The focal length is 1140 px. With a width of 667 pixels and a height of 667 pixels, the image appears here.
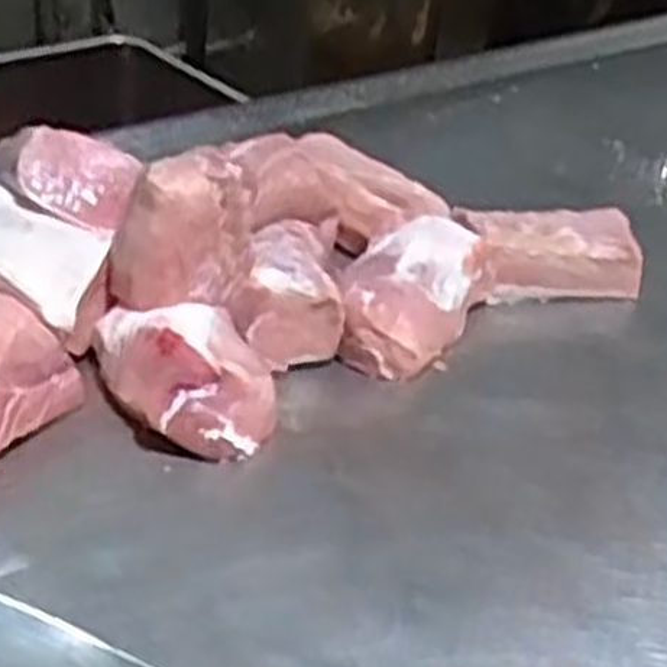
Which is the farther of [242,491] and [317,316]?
[317,316]

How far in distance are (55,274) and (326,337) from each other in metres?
0.24

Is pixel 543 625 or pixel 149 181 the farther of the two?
pixel 149 181

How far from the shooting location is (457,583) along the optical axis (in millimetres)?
851

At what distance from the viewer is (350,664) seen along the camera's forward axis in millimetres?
779

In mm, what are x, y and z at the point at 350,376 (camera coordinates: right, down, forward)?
(16, 41, 1069)

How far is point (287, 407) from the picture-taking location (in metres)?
1.02

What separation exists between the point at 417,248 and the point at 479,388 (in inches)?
6.11

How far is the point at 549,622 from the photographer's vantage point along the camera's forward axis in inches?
32.30

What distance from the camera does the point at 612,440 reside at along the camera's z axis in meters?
1.01

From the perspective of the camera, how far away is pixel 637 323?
3.947 feet

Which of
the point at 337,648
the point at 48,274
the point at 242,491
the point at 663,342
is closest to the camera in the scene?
the point at 337,648

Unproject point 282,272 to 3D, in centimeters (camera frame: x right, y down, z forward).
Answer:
(-4.6, -5.4, 105.4)

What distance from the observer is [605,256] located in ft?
3.92

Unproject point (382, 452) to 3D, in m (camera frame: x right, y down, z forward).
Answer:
(0.042, 0.101, 0.972)

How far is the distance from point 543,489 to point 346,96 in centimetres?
78.9

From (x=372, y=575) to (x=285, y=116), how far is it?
0.86 m

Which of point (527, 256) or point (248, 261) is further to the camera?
point (527, 256)

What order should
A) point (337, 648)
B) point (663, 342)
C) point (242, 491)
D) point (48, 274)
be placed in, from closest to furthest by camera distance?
point (337, 648) < point (242, 491) < point (48, 274) < point (663, 342)

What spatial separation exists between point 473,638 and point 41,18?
2352 millimetres

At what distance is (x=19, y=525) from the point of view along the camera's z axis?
2.861 ft

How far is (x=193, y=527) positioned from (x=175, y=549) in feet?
0.10

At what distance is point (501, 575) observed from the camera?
2.819ft
